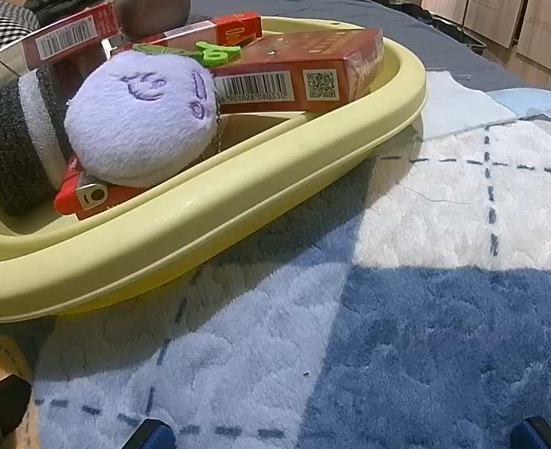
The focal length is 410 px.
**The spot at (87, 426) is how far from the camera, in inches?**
4.1 in.

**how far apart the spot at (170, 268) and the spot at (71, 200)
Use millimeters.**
56 mm.

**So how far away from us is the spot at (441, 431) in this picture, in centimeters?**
8.7 cm.

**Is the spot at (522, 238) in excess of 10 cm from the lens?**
Yes.

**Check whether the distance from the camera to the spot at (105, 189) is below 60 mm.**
No.

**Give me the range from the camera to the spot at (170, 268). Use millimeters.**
117 mm.

